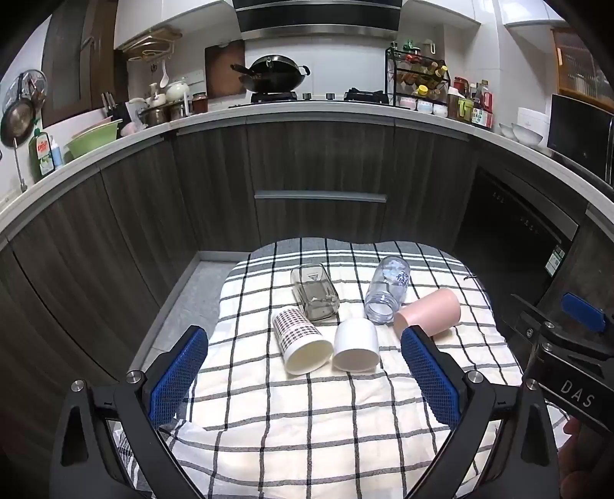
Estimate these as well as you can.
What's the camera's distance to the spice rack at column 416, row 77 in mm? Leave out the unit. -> 907
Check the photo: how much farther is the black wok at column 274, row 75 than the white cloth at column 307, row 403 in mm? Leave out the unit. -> 526
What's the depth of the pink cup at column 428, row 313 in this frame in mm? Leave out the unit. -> 337
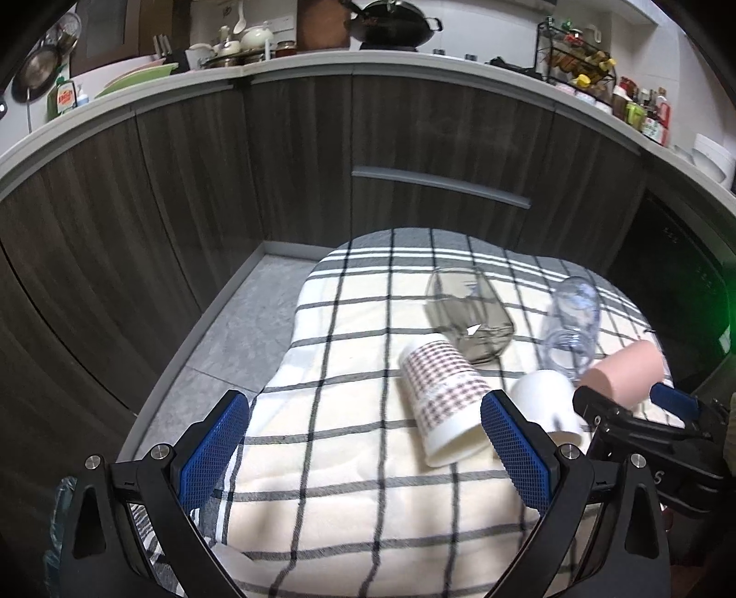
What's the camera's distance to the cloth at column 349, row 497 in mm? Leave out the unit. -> 183
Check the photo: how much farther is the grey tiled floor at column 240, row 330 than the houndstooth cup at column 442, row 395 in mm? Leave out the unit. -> 723
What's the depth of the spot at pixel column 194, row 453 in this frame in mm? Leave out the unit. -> 65
